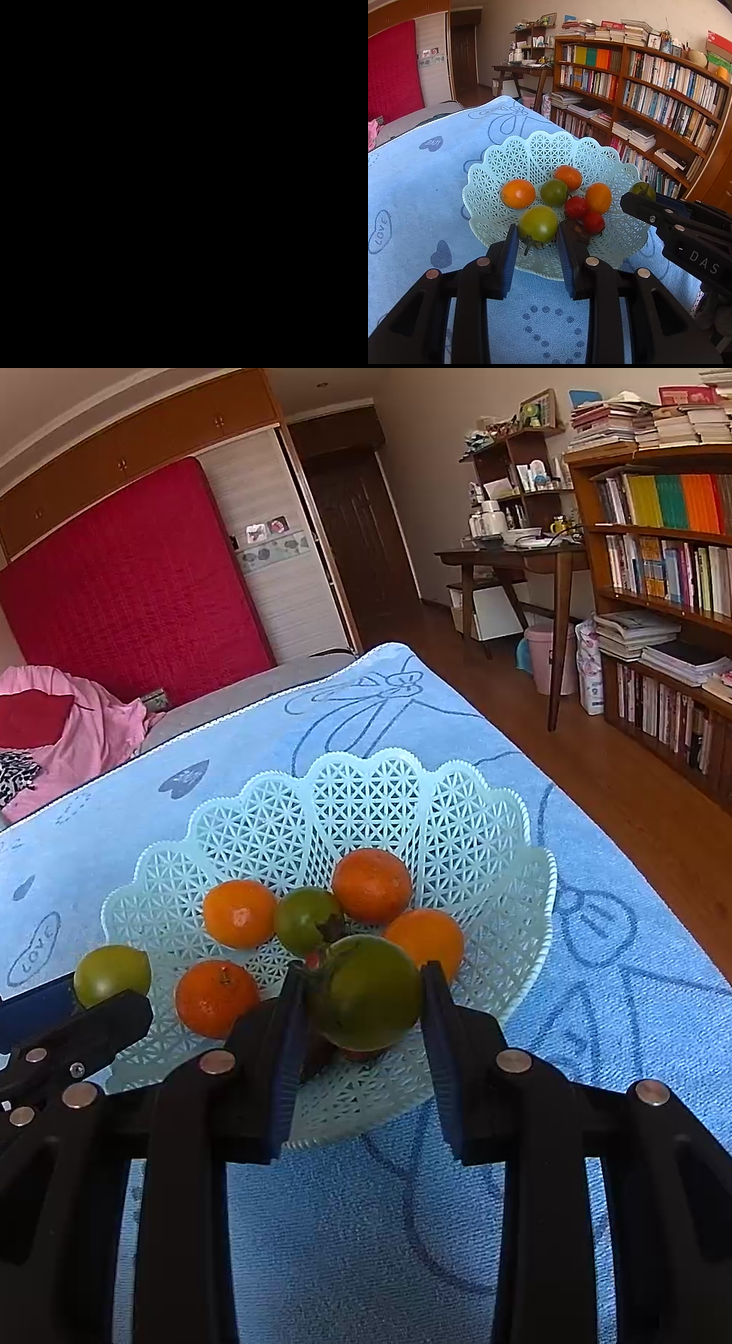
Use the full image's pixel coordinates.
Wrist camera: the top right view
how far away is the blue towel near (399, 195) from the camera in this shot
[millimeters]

213 millimeters

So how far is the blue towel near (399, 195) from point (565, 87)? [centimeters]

176.8 centimeters

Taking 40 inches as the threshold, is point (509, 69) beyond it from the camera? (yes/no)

yes

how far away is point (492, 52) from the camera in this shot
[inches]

118.3 inches

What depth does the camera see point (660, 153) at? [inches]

44.7 inches

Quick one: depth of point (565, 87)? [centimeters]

160.0 centimeters

